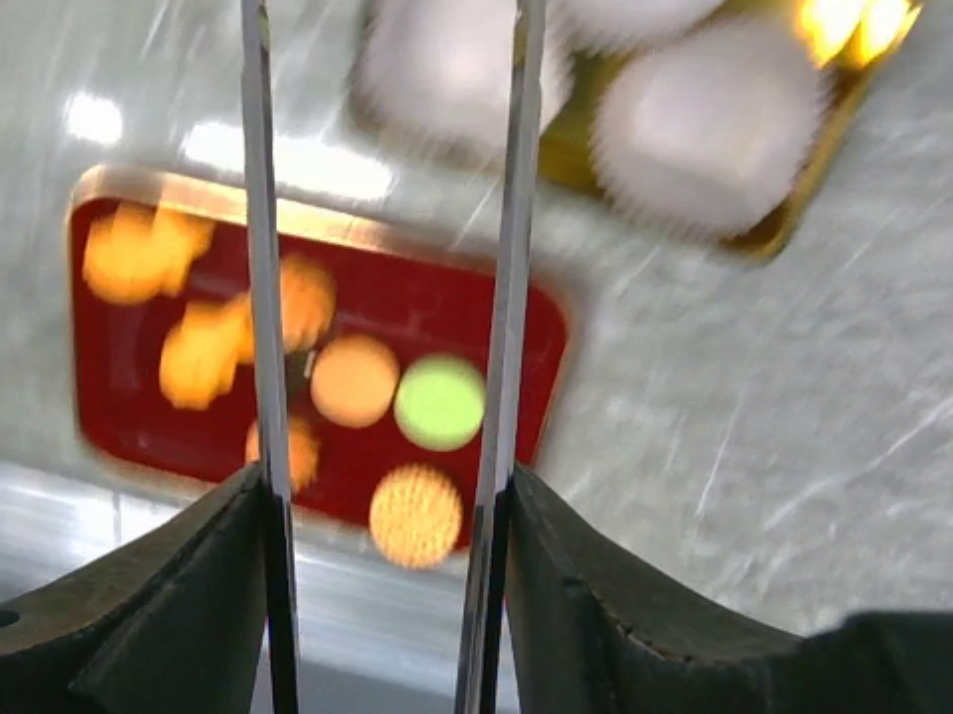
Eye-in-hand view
> After an up-down flip of the picture, where would the dotted orange cookie at 414,508 sit relative to the orange swirl cookie at 142,253: right or left?
right
> A horizontal scan of the image sees the orange swirl cookie at 142,253 before the dotted orange cookie at 414,508. At which edge, left or right, does the scan finish?
right
> If you slide a sheet of paper up over the printed photo from its bottom edge, which of the orange swirl cookie at 142,253 or the dotted orange cookie at 414,508 gets hidden first?
the dotted orange cookie
